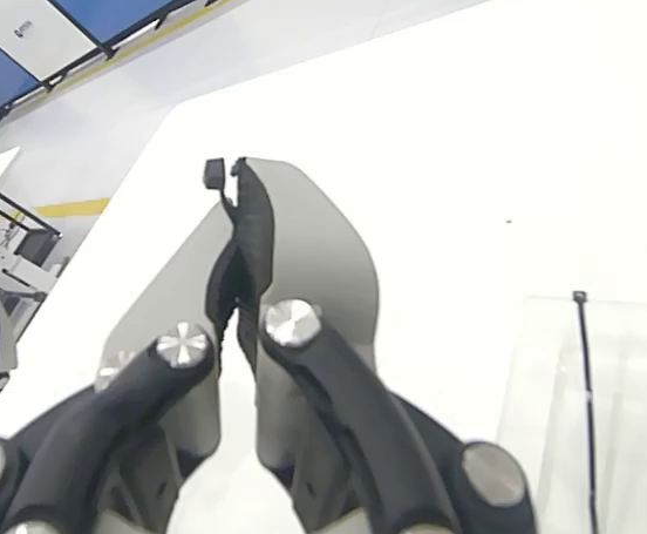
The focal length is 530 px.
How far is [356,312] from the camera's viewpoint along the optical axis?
9.9cm

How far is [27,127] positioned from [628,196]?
4.584 metres

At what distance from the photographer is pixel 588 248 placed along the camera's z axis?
11.52 inches

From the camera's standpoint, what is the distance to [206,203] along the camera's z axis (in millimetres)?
555

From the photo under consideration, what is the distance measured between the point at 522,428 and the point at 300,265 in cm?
21.0

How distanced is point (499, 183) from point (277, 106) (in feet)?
0.992

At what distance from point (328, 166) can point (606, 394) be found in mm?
281

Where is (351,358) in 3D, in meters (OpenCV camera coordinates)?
(0.004, 0.014, 0.086)

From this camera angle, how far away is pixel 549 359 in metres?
0.279

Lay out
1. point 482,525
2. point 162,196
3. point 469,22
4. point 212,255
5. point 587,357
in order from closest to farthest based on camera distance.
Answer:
point 482,525
point 212,255
point 587,357
point 469,22
point 162,196

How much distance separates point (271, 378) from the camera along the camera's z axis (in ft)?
0.298

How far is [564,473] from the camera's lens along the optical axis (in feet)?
0.832

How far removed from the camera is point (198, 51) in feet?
8.438

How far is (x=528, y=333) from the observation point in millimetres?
291

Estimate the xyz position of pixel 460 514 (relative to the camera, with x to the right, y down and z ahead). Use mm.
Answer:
(17, 30, 72)

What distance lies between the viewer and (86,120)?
3112mm

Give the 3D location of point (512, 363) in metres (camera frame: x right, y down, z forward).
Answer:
(0.095, 0.046, 0.289)

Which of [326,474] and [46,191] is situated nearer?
[326,474]

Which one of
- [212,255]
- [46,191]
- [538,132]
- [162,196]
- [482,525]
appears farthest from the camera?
[46,191]

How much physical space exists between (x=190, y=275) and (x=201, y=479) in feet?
1.002

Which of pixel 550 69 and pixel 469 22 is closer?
pixel 550 69

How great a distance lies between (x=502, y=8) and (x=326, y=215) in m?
0.408
